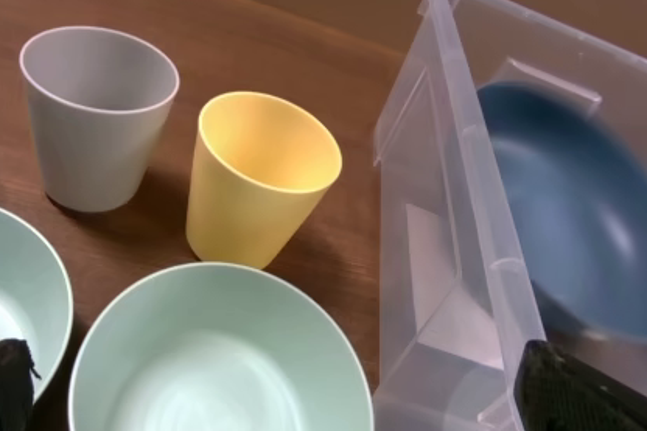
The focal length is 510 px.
If the arm swaps the places of the grey cup located at (101, 81) and the yellow cup located at (268, 159), which way does the yellow cup located at (268, 159) travel in the image, right or left?
1. left
2. right
1
Between the grey cup located at (101, 81) and the yellow cup located at (268, 159), which would max() with key set to pixel x return, the yellow cup located at (268, 159) or the grey cup located at (101, 81)?
1. the grey cup
2. the yellow cup
2
If a waterline drawn on the image rose steadily from its bottom edge, which of the yellow cup located at (268, 159) or the grey cup located at (101, 81) would it reach last?
1. the grey cup
2. the yellow cup
1
